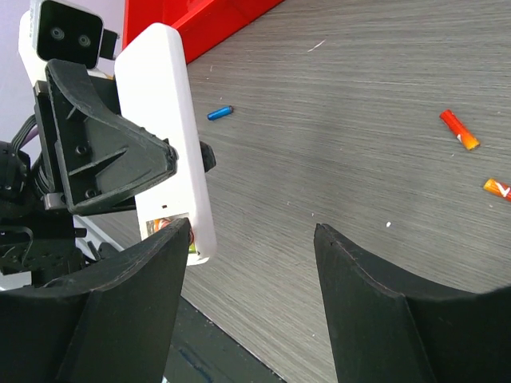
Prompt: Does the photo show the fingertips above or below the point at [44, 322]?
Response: above

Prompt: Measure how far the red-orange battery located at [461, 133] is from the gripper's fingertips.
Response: 227 millimetres

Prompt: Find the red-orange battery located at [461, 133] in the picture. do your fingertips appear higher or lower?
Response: lower

